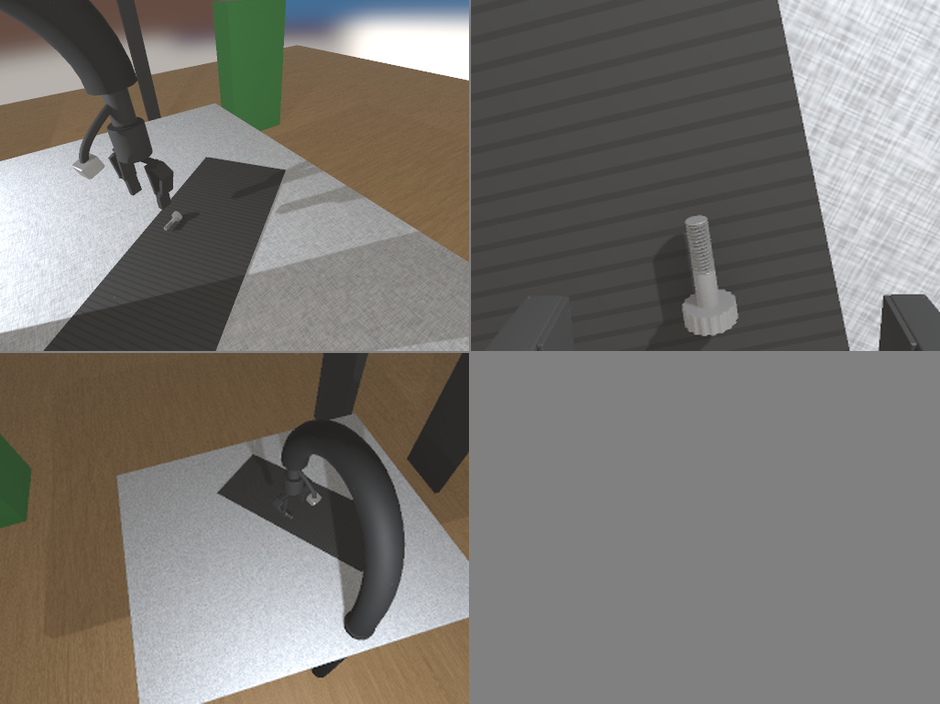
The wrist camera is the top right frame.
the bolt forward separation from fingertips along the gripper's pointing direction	3.2 inches
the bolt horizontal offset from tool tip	left: 0.3 inches
